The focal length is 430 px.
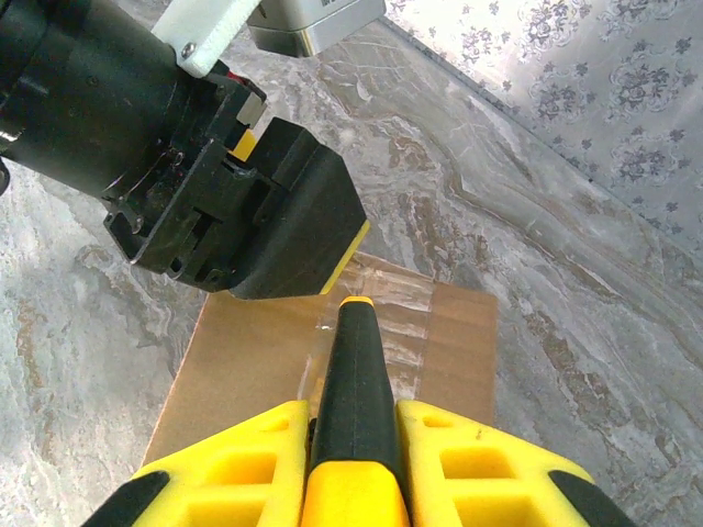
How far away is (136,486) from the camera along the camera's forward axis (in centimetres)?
6.1

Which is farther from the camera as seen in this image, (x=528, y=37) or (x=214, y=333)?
(x=528, y=37)

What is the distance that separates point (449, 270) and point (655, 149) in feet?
0.874

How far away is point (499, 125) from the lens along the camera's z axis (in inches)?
19.84

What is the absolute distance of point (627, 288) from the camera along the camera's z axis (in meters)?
0.435

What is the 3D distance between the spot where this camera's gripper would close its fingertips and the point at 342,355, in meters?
0.016

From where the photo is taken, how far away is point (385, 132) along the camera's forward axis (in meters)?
0.466

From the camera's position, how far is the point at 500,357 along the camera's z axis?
1.237 feet

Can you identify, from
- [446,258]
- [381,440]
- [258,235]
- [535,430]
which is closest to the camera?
[381,440]

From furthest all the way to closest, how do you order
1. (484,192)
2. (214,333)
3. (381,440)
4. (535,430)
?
1. (484,192)
2. (535,430)
3. (214,333)
4. (381,440)

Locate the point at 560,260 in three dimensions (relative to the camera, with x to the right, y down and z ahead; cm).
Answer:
(21.2, -0.3, 43.5)

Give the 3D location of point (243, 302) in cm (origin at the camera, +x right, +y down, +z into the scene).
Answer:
(-4.8, 1.7, 18.7)

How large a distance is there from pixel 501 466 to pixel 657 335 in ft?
1.457

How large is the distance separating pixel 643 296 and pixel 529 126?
23.7 cm

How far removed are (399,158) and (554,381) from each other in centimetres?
26.2

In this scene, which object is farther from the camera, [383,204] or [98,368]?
[383,204]

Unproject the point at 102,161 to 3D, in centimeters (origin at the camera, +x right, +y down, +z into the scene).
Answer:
(-7.4, -3.0, 12.6)

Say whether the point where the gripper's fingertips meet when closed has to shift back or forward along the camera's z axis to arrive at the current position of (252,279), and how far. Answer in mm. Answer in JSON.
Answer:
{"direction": "forward", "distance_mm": 51}

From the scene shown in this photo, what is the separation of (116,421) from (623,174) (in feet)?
1.828

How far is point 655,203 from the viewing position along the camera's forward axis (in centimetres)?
48.7

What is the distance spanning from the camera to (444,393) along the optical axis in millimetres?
181

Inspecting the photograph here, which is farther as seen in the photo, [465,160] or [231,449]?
[465,160]

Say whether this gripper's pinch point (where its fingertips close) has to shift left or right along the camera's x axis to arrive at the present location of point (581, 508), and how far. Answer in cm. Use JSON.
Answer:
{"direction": "right", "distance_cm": 2.8}

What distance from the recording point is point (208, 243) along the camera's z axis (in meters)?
0.133

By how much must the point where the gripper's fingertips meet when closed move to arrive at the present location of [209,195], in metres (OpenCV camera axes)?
(-0.042, -0.055, 0.030)

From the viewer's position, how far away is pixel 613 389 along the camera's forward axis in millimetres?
383

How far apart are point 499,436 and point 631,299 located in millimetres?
439
